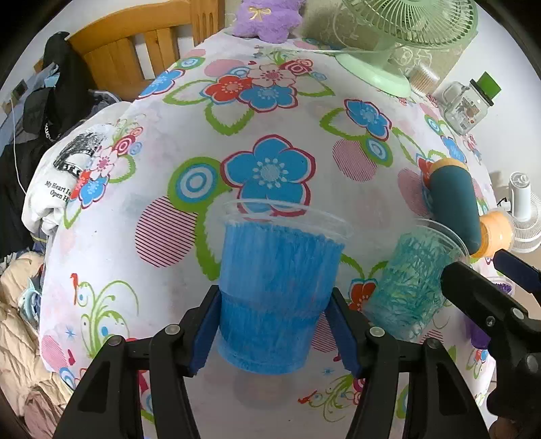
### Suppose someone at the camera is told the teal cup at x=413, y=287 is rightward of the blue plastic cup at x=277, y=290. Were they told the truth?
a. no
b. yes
b. yes

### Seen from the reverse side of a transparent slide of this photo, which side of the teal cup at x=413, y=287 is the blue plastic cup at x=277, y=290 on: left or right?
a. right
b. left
a. right

